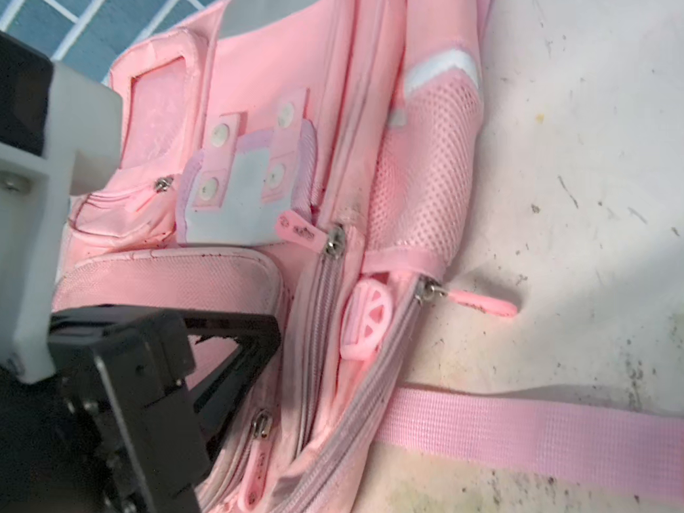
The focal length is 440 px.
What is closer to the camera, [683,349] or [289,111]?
[683,349]

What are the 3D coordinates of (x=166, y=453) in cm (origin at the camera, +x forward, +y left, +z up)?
(13.2, 5.2, -5.5)

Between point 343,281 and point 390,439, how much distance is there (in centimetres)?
7.3

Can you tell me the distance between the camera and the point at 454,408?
183mm

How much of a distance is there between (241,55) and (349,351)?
196 mm

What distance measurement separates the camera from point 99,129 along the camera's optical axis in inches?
6.26

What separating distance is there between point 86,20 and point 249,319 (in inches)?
16.30

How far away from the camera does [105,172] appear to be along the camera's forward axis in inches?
6.38

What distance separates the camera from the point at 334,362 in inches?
7.30

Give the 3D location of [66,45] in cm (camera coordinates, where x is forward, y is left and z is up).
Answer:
(49.3, 26.0, 18.4)

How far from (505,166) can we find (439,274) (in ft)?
0.235

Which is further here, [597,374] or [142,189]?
[142,189]

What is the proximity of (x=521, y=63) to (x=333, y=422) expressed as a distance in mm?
195

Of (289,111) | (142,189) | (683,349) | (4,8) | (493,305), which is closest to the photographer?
(683,349)

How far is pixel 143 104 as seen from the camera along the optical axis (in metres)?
0.380

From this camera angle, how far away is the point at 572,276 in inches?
6.87

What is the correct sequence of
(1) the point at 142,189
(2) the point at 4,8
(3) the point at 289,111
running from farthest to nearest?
(2) the point at 4,8
(1) the point at 142,189
(3) the point at 289,111

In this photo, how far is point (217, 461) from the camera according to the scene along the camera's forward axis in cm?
18.2

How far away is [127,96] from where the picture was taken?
0.394 metres

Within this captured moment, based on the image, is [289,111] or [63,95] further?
[289,111]

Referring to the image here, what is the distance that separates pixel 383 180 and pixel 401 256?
0.040 m

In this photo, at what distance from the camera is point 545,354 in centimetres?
16.9

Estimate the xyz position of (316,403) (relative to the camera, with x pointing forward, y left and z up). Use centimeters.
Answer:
(18.3, 1.0, -5.8)
